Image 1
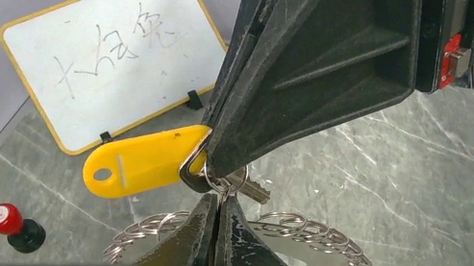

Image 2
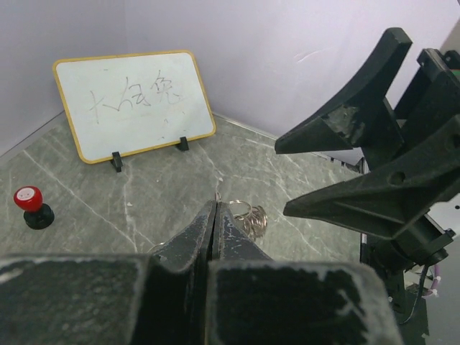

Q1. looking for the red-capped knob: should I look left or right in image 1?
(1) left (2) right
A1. (1)

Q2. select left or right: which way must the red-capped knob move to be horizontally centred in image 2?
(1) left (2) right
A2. (2)

